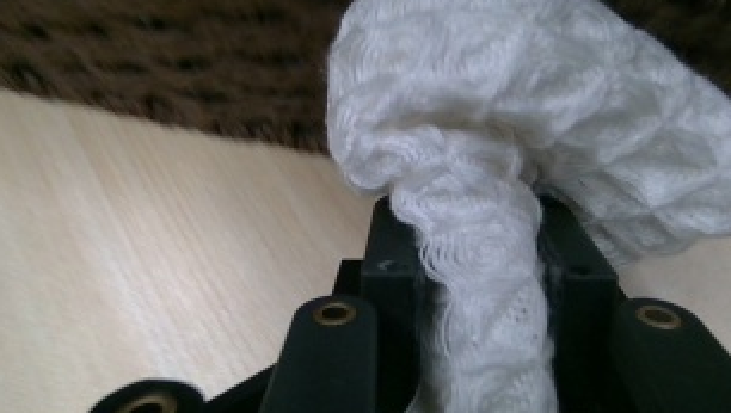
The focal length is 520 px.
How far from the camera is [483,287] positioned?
0.071 meters

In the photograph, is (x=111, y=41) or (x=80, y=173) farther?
(x=80, y=173)

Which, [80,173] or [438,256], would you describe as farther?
[80,173]

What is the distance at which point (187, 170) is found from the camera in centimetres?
14.1

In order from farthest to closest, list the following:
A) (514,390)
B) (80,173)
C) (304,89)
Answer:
(80,173) > (304,89) > (514,390)

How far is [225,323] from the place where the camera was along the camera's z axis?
125mm

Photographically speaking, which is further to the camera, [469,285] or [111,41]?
[111,41]

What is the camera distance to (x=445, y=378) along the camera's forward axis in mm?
70

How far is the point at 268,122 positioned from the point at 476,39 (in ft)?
0.253

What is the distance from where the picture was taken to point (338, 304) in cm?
7.3

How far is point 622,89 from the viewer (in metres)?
0.065

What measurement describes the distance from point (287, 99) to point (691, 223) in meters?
0.084

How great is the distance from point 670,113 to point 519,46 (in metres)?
0.024

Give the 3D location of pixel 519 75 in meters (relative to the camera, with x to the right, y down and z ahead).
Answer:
(0.020, -0.017, 0.064)

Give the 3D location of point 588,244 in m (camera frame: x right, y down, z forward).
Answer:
(0.034, 0.006, 0.077)

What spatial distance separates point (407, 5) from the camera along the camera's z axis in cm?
6.4

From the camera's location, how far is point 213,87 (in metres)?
0.121

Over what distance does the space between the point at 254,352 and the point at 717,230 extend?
0.318ft

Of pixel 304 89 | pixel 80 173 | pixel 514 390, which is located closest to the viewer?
pixel 514 390

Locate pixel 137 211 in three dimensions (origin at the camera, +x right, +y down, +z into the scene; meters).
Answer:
(-0.057, 0.001, 0.138)

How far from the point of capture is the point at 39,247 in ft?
0.448

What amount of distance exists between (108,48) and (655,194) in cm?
11.4

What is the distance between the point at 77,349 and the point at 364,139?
93 millimetres
